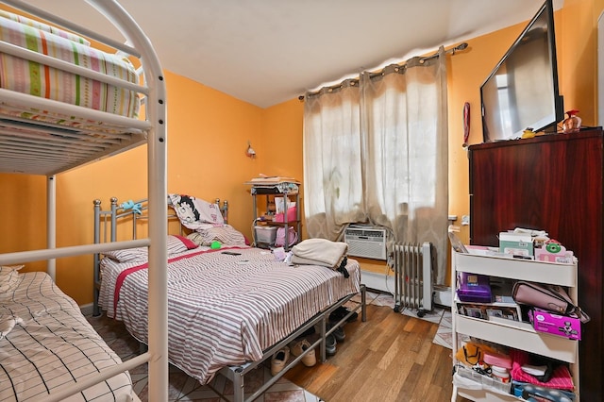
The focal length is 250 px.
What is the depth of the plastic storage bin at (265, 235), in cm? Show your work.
Endpoints: (254, 235), (276, 235)
Actual span ~ 29.5 cm
Apparent span = 276 - 254 = 22 px
Distance = focal length * actual span / apparent span = 250 * 29.5 / 22 = 335.2 cm
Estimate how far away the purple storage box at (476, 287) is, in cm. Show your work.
Endpoints: (456, 290), (491, 290)
Actual span ~ 18.9 cm
Apparent span = 491 - 456 = 35 px
Distance = focal length * actual span / apparent span = 250 * 18.9 / 35 = 135.0 cm
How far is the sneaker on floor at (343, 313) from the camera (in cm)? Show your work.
Endpoints: (330, 314), (358, 315)
Actual span ~ 23.8 cm
Apparent span = sqrt((358 - 330)**2 + (315 - 314)**2) = 28 px
Distance = focal length * actual span / apparent span = 250 * 23.8 / 28 = 212.5 cm
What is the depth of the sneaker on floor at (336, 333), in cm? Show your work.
Endpoints: (327, 323), (343, 341)
Actual span ~ 19.6 cm
Apparent span = sqrt((343 - 327)**2 + (341 - 323)**2) = 24 px
Distance = focal length * actual span / apparent span = 250 * 19.6 / 24 = 204.2 cm
